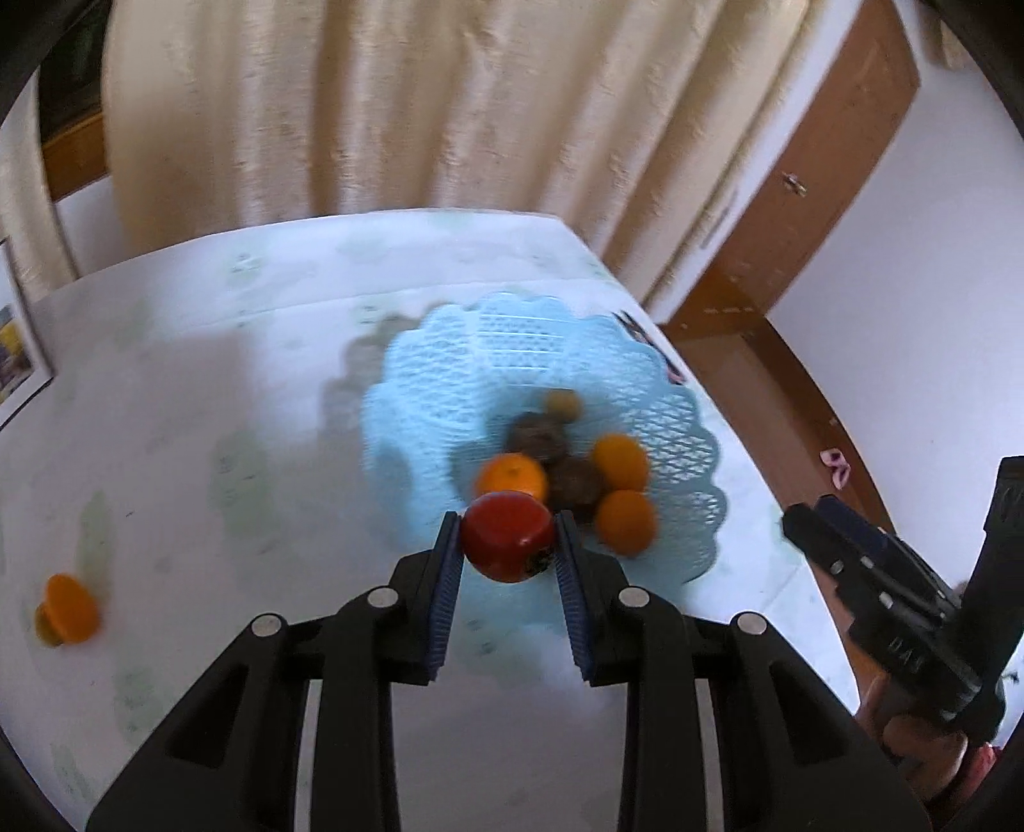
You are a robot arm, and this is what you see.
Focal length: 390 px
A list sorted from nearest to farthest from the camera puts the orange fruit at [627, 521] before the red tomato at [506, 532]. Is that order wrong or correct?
Wrong

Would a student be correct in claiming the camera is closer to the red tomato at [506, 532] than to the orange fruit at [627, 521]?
Yes

